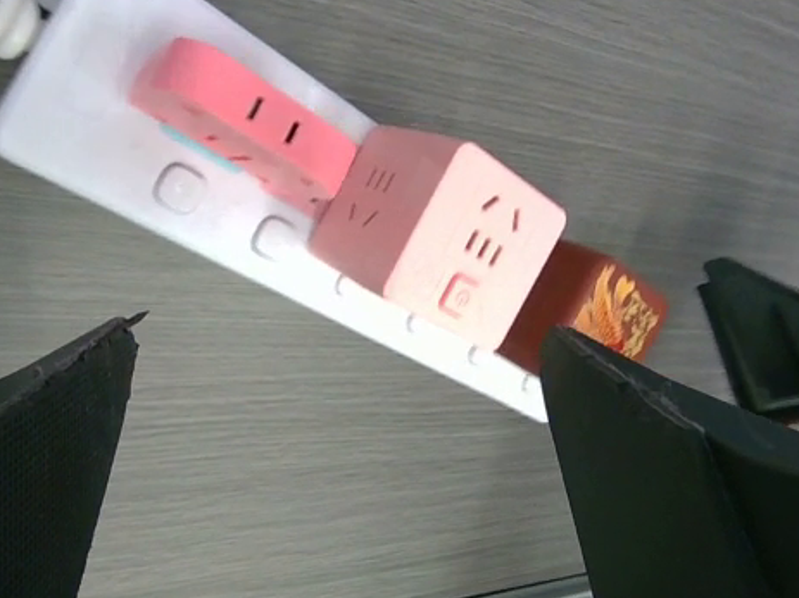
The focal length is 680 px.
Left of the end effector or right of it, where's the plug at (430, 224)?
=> right
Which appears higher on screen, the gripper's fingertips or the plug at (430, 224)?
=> the plug at (430, 224)
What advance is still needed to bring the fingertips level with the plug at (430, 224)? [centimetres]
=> 6.5cm
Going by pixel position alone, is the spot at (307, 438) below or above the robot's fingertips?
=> below
